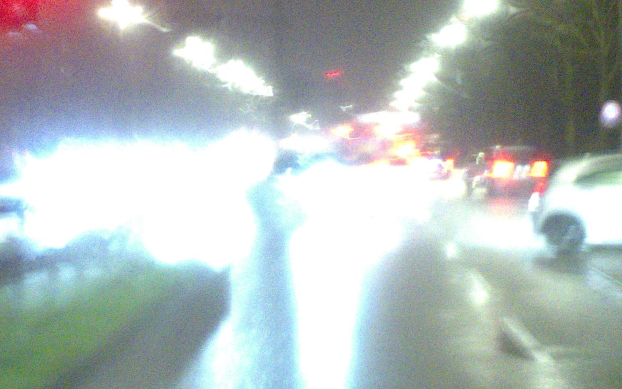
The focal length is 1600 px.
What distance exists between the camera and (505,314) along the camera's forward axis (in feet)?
52.5

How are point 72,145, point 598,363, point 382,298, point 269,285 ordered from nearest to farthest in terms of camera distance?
point 598,363 → point 382,298 → point 269,285 → point 72,145

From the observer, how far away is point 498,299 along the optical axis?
17.4 meters

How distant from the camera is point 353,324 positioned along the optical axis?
1446cm

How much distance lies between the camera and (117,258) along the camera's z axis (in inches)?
673

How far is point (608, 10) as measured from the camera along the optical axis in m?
60.5

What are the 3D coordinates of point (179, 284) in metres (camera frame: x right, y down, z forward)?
(-1.35, 0.93, 16.59)

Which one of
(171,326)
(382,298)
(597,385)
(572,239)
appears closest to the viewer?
(597,385)

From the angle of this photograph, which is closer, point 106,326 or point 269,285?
point 106,326

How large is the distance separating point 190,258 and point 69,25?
7.47m

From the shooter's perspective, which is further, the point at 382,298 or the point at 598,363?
the point at 382,298

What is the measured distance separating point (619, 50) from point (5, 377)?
47926 millimetres

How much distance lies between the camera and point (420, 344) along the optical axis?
13.0 metres

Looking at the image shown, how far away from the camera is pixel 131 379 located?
438 inches

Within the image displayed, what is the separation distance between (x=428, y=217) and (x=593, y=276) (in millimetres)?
21684

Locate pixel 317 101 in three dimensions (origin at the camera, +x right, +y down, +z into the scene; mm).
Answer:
(183, -2815, 48800)

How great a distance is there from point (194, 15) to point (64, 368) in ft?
128

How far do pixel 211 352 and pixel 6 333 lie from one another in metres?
1.64

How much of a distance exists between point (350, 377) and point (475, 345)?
6.30ft

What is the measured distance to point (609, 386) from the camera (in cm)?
1088

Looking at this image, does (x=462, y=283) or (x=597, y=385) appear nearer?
(x=597, y=385)

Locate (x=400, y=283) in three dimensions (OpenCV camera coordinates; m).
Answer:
(1.05, 1.03, 18.80)

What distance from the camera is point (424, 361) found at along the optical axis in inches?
478
